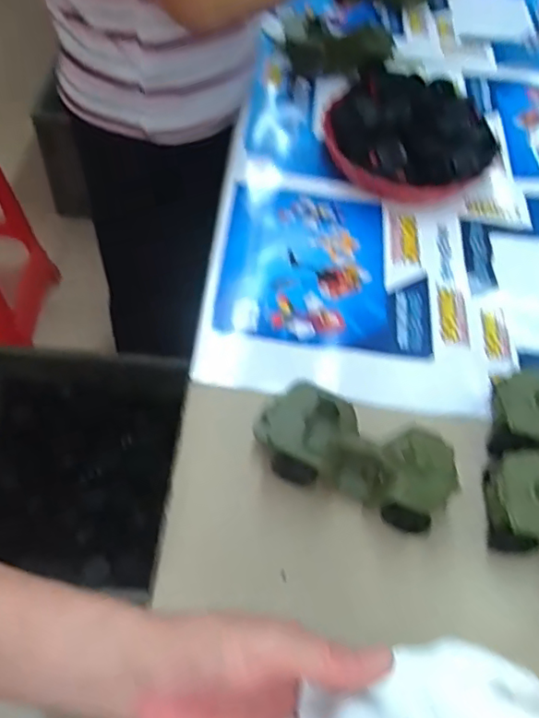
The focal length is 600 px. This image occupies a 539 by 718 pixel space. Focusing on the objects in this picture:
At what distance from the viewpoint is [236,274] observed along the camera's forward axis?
718mm

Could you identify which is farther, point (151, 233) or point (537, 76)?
point (151, 233)

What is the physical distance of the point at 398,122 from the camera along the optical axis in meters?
0.841

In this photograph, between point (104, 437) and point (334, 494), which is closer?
point (334, 494)

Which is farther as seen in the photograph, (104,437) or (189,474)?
(104,437)

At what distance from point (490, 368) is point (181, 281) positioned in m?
1.246

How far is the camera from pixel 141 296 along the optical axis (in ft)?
5.960

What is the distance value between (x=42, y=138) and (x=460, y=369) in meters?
1.242

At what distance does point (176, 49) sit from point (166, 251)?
981mm

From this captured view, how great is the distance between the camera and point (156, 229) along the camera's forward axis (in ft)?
5.552

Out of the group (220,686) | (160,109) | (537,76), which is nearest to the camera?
(220,686)

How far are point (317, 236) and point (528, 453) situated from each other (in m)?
0.369

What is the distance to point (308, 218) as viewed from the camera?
78.0 centimetres

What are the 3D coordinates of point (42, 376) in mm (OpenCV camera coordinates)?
(-412, 32, 1083)

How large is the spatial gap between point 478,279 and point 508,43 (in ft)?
1.886

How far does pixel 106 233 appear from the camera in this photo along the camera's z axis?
169.0cm

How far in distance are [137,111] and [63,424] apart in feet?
1.942

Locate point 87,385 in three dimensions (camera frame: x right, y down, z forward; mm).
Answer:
(-334, 49, 1093)

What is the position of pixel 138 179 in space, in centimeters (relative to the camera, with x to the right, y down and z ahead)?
(-34.7, -47.8, 158.4)

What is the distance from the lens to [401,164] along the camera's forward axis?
84.1 centimetres

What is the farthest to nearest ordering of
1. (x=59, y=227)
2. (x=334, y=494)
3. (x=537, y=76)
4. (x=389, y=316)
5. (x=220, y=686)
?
(x=59, y=227) → (x=537, y=76) → (x=389, y=316) → (x=334, y=494) → (x=220, y=686)

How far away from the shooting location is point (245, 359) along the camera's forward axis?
2.179 ft

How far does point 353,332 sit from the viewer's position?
0.693 meters
